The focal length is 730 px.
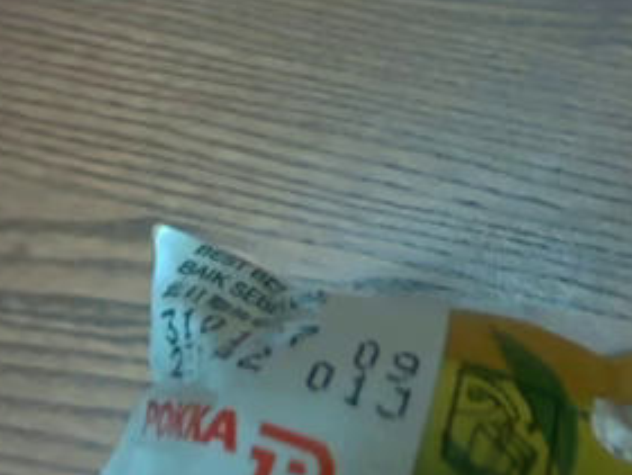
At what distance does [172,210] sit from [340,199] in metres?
0.050

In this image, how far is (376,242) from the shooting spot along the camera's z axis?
8.19 inches

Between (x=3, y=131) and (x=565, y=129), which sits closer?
(x=565, y=129)

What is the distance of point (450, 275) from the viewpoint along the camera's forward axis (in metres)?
0.204

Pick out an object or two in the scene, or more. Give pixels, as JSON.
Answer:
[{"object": "drink carton", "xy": [408, 455]}]

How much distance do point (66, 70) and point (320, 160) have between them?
0.276 feet

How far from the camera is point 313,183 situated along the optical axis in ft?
0.701

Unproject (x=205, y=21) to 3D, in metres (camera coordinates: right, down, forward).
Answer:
(-0.033, -0.066, 0.227)

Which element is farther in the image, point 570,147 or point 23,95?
point 23,95

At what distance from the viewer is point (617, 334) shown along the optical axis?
7.68 inches

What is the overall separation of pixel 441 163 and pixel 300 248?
4.8 cm

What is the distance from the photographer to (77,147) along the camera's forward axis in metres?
0.225

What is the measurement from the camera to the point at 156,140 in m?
0.222

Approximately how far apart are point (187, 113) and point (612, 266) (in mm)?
131

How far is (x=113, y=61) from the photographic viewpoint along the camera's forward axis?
0.228 metres

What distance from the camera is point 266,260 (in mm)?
211

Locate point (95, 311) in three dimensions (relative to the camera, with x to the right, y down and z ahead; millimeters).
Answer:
(-64, 22, 215)

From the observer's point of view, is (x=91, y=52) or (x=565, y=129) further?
(x=91, y=52)
